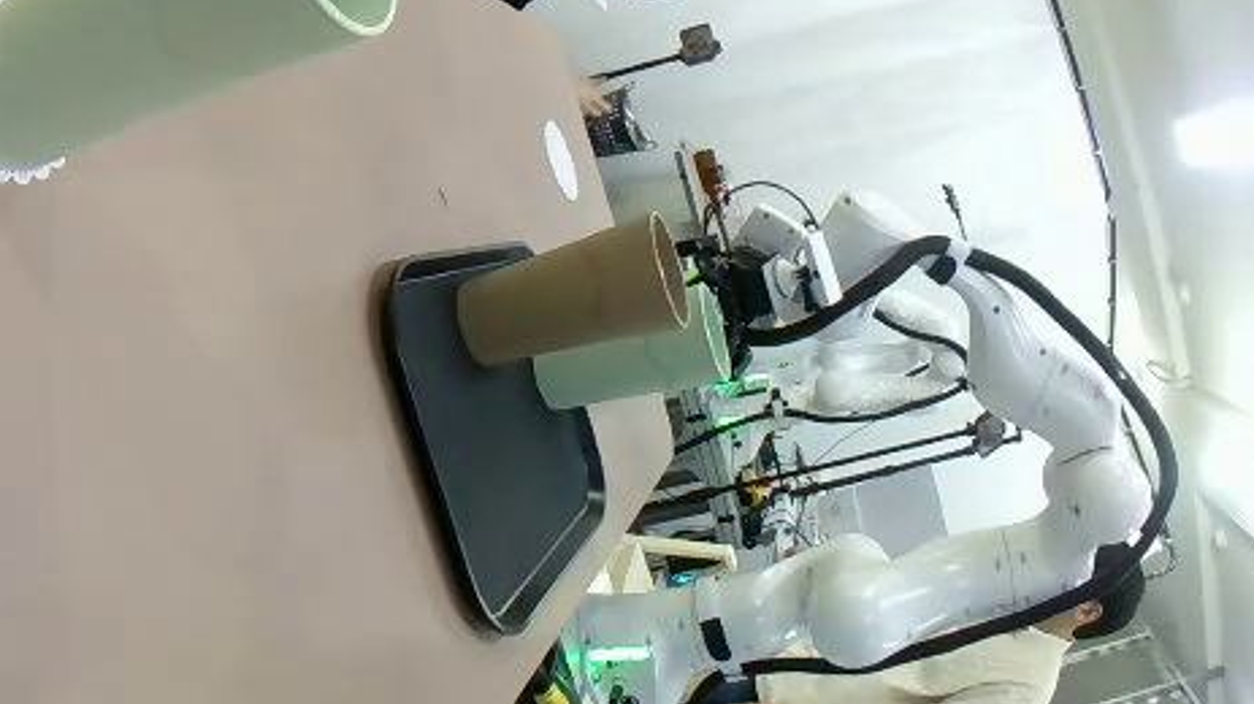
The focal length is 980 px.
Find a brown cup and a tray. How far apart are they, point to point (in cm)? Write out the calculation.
Brown cup: pixel (610, 285), depth ≈ 66.9 cm
Tray: pixel (513, 480), depth ≈ 73.6 cm
Difference in the image plane ≈ 15.6 cm
Depth difference = 73.6 - 66.9 = 6.7 cm
Total distance = √(difference in the image plane² + depth difference²) = √(15.6² + 6.7²) = 17.0 cm
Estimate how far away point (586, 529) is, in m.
0.852
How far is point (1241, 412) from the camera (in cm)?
311.0
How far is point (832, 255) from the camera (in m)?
1.065
